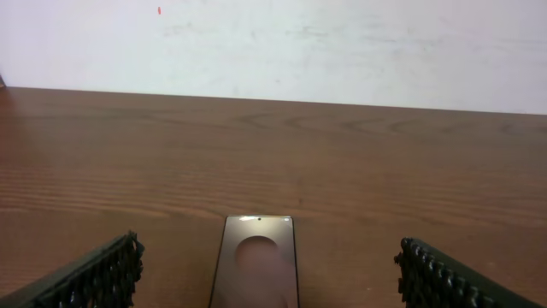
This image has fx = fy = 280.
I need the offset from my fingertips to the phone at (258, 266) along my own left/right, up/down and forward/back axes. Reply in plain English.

16 mm left, 146 mm down and 125 mm forward.

